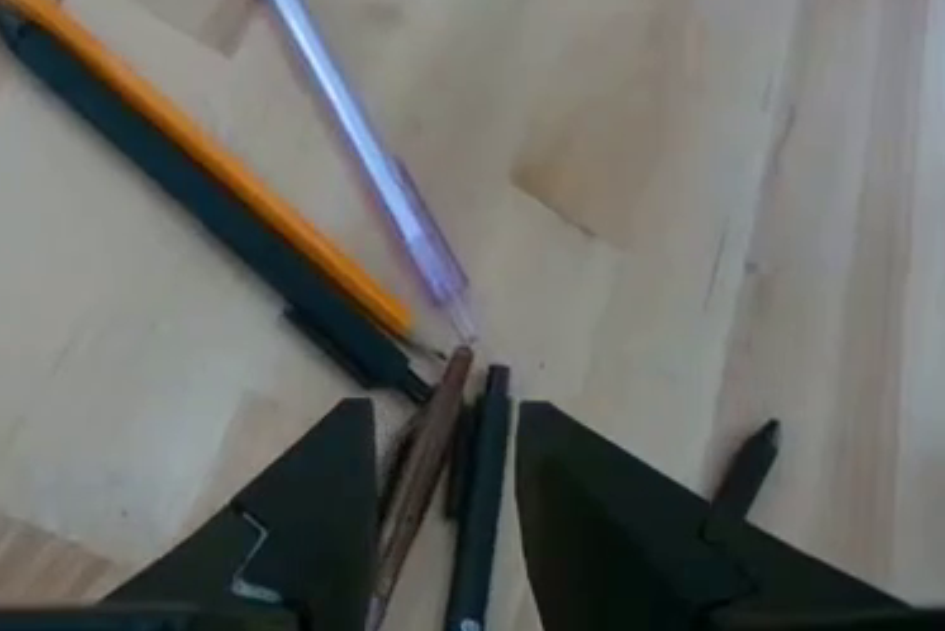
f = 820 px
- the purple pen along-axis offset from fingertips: 142 mm
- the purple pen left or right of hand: left
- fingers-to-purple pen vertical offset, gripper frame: up by 19 mm
